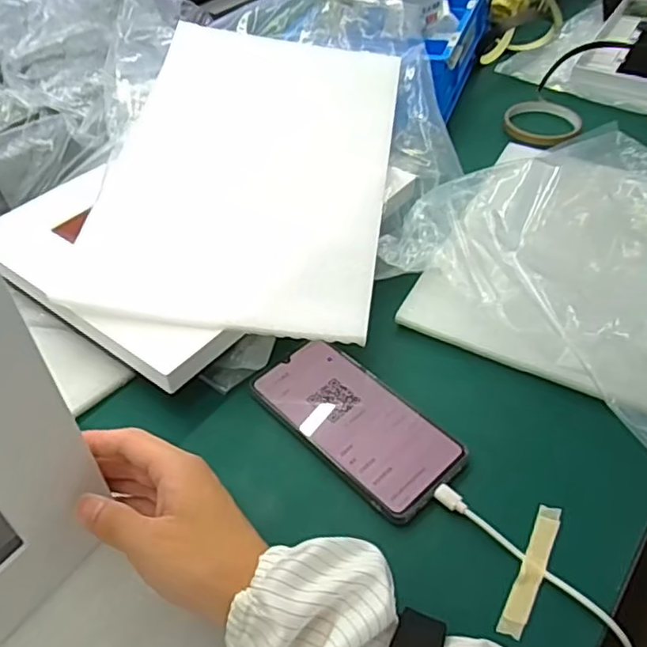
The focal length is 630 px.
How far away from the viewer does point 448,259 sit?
491 mm

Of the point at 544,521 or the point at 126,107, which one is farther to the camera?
the point at 126,107

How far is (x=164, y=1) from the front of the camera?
2.306 ft

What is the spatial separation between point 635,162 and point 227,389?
1.486ft

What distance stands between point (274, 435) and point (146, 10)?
1.577 ft

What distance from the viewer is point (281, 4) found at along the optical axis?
2.113ft

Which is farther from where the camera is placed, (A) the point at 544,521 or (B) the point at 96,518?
(A) the point at 544,521

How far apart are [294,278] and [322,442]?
0.127 m

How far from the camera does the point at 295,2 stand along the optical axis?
2.108 feet

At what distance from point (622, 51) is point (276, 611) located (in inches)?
31.79

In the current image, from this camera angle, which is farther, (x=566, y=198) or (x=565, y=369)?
(x=566, y=198)

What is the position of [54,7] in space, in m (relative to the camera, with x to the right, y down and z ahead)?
(-0.292, -0.343, 0.687)

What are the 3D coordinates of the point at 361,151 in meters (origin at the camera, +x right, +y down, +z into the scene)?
(0.034, -0.153, 0.563)

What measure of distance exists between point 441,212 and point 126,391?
0.955ft

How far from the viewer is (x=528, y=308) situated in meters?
0.451

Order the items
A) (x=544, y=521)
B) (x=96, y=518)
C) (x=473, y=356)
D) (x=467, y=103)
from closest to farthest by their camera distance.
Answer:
(x=96, y=518) < (x=544, y=521) < (x=473, y=356) < (x=467, y=103)

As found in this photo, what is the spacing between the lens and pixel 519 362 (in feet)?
1.518

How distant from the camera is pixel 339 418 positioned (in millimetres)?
435

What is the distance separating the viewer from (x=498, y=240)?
1.583 feet

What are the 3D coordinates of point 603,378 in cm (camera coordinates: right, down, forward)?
(17.6, 3.5, 39.9)

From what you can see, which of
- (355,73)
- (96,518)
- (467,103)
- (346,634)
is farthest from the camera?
(467,103)

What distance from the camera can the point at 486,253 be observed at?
478 millimetres

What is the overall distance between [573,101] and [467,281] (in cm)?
39.1
